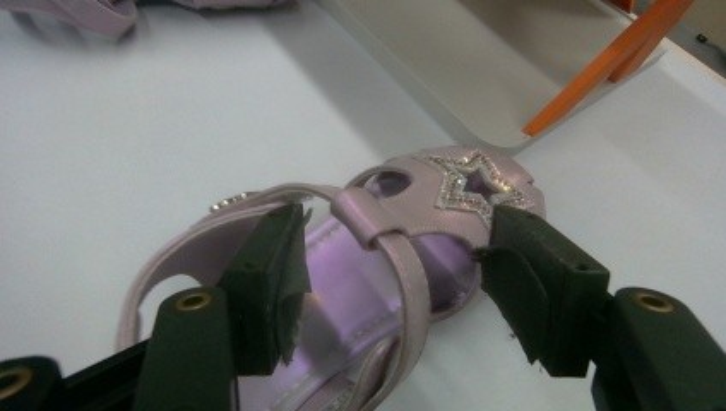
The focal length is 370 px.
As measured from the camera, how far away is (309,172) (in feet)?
0.613

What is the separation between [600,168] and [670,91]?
0.138 m

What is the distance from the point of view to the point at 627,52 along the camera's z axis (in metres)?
0.201

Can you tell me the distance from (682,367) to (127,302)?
0.500 ft

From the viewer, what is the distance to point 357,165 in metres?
0.195

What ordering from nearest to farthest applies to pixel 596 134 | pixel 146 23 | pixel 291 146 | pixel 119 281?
pixel 119 281 → pixel 291 146 → pixel 146 23 → pixel 596 134

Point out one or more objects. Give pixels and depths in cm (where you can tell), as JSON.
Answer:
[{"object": "loose ankle strap", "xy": [403, 266], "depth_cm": 8.8}, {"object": "glitter star", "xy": [473, 184]}]

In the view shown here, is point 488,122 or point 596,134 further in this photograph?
point 596,134

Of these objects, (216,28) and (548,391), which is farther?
(216,28)

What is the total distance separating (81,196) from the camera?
0.157 m

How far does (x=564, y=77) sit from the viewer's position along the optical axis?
0.264 metres

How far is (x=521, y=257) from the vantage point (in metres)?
0.083

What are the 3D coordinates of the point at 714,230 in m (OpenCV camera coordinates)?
(0.218, 0.015, 0.229)

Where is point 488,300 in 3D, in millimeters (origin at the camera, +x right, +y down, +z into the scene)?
(59, 44, 172)

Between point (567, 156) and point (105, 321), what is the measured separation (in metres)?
0.255

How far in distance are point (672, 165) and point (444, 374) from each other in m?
0.226

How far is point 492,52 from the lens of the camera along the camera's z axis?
10.34 inches

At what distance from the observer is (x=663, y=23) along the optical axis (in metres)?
0.196
